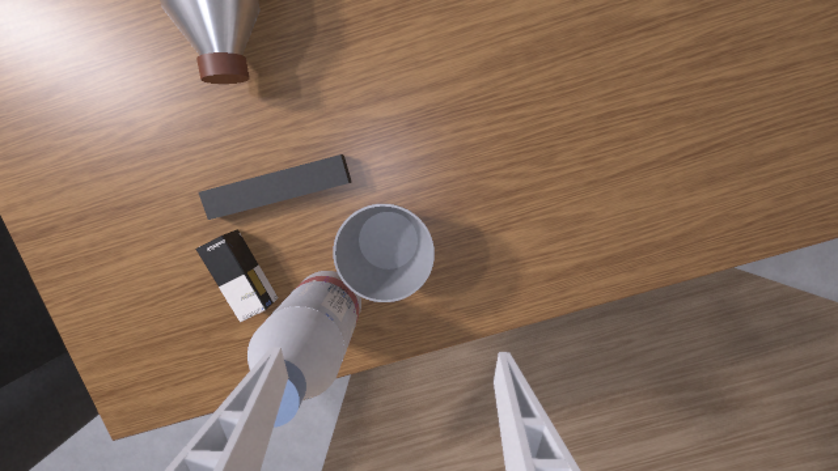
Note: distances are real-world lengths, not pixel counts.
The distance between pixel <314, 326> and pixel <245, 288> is 3.9 inches.
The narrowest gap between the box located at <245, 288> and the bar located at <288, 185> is 0.5 inches.
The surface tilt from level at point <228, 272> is 0°.
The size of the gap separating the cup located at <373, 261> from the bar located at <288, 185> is 1.0 inches.
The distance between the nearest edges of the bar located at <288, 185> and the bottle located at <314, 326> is 2.4 inches.
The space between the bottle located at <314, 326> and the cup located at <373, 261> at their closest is 0.5 inches.
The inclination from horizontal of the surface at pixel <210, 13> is 34°.
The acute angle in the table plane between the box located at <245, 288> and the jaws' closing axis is 63°.
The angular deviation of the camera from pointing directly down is 11°.
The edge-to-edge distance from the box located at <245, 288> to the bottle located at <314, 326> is 0.5 inches.
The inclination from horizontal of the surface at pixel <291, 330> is 62°.
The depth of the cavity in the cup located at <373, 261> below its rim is 1.8 inches.
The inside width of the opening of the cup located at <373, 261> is 2.5 inches.
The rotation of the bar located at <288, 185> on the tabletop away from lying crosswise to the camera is 14°.
